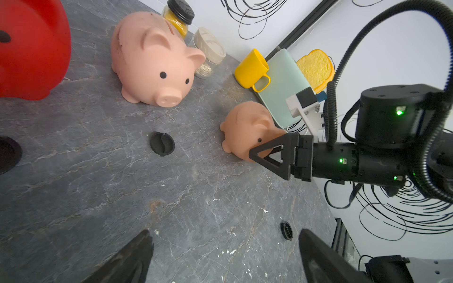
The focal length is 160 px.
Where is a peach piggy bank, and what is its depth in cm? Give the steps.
Pixel: (249, 128)
Opposite edges: (223, 149), (269, 112)
Size in the image = √((269 - 223)² + (149 - 112)²) = 59 px
True size ≈ 11.3 cm
Distance from the camera = focal length · true size / size in the image = 160 · 11.3 / 59 = 30.6 cm
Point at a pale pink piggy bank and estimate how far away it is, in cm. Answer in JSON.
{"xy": [154, 65], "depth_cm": 18.7}
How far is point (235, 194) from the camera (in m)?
0.299
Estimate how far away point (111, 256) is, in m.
0.148
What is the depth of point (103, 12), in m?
0.282
